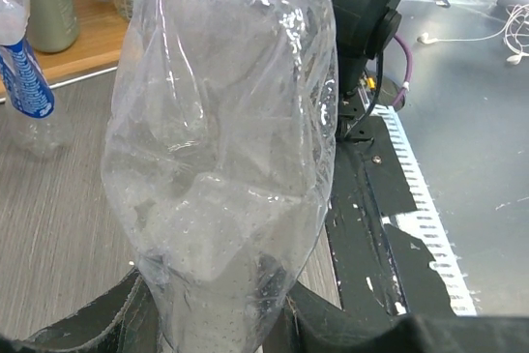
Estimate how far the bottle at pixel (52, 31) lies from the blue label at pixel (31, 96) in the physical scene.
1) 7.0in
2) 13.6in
1) 7.0in
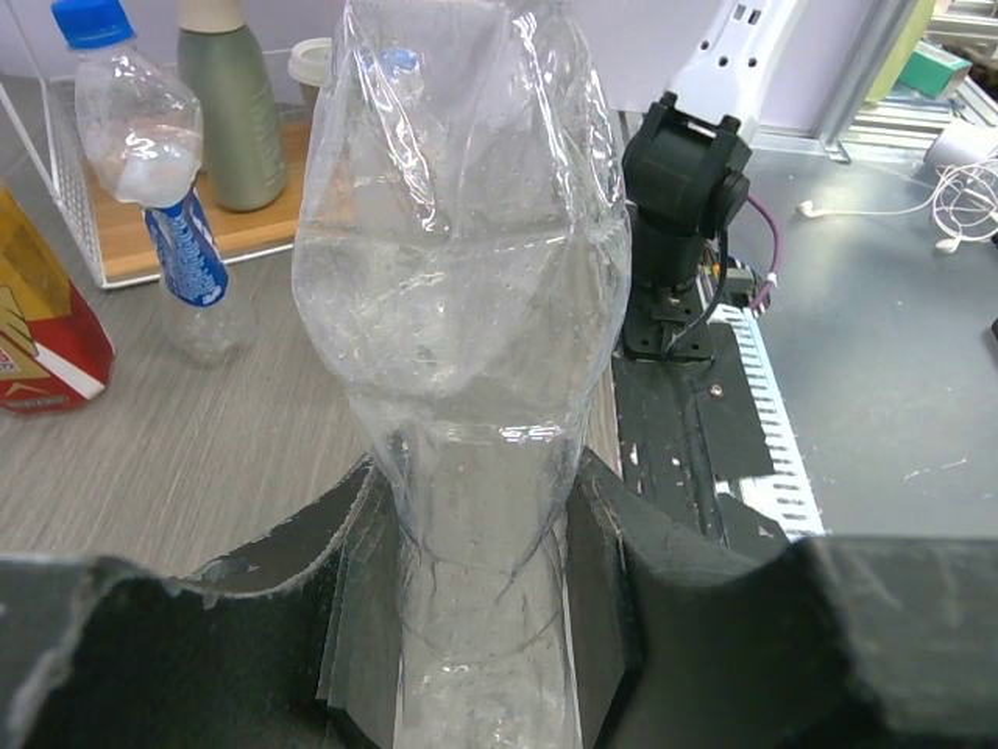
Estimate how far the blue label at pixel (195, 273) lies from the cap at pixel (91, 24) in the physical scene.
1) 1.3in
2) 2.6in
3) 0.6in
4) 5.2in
4) 5.2in
